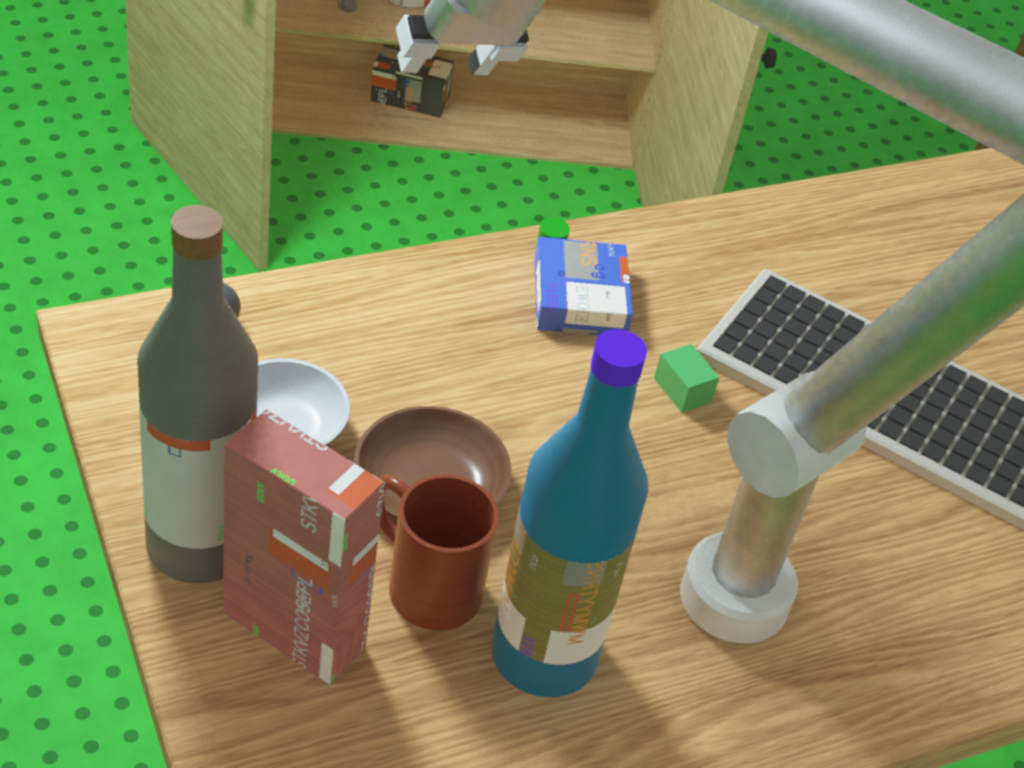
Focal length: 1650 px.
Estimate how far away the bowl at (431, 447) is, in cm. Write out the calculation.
Actual span ≈ 11.2 cm
Opposite edges: (363, 434), (510, 463)
Span in pixels = √((510 - 363)² + (463 - 434)²) = 150 px
Depth = focal length · actual span / span in pixels = 1650 · 11.2 / 150 = 123.2 cm
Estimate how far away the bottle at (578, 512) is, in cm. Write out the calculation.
Actual span ≈ 7.4 cm
Opposite edges: (521, 500), (638, 525)
Span in pixels = √((638 - 521)² + (525 - 500)²) = 120 px
Depth = focal length · actual span / span in pixels = 1650 · 7.4 / 120 = 101.8 cm
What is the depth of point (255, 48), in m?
2.174
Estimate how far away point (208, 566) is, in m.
1.142
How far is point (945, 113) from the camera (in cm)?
85.0
